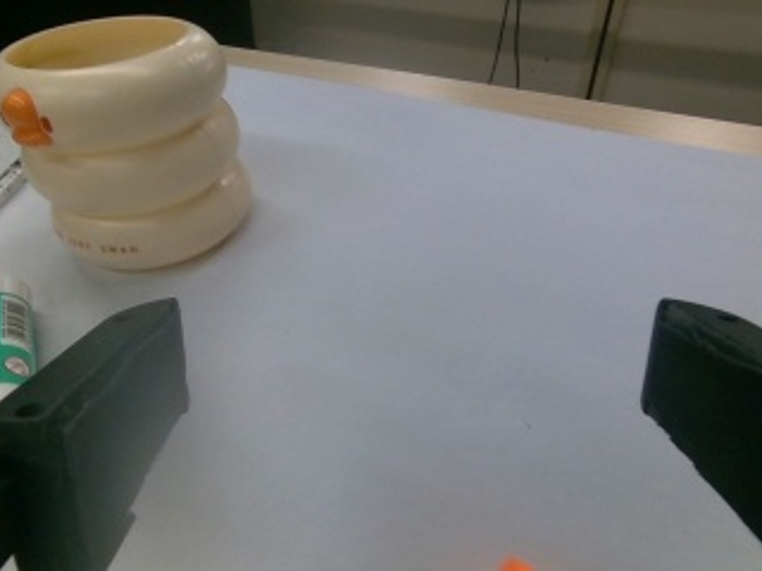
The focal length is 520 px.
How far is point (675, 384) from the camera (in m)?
0.086
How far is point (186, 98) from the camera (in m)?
0.220
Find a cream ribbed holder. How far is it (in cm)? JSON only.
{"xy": [103, 89], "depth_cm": 20.1}
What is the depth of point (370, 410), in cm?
19.3
